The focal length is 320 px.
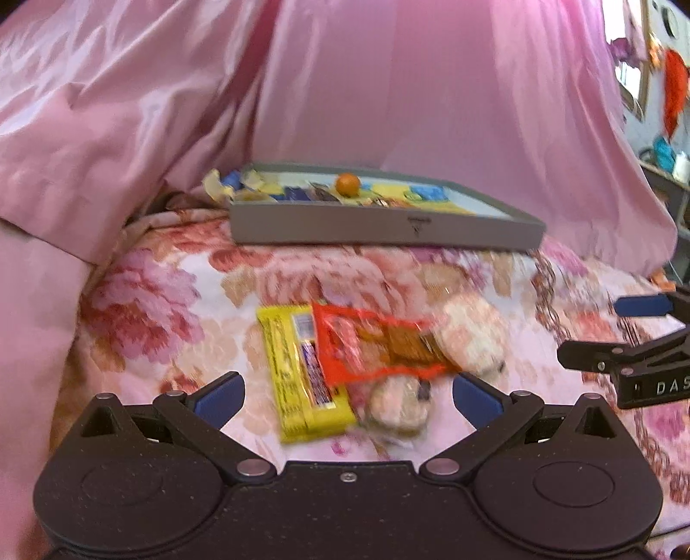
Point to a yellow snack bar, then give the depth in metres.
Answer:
(298, 370), 0.220 metres

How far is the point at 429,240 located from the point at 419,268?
0.03 metres

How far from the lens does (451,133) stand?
515mm

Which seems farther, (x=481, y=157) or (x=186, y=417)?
(x=481, y=157)

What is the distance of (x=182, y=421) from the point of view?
0.07 m

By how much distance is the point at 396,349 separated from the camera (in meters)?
0.25

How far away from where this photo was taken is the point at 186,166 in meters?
0.29

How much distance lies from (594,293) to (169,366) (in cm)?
51.2

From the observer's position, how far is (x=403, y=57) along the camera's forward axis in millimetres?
409

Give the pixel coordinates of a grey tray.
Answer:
(380, 224)

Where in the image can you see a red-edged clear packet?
(380,344)

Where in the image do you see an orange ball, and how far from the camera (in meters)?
[347,185], 0.411 meters

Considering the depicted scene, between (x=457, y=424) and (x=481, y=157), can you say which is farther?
(x=481, y=157)

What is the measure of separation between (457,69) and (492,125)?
0.13 metres

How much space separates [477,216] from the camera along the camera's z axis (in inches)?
11.32

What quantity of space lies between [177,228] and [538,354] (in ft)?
1.28

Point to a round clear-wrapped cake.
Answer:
(469, 340)

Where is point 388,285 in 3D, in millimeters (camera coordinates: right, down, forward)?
(34, -11, 281)

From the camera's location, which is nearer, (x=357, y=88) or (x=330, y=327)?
(x=330, y=327)

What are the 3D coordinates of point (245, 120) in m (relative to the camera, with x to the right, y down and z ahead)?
(-0.147, -0.250, 0.388)

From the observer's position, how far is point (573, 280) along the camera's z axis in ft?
1.18

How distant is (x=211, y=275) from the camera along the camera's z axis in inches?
9.24
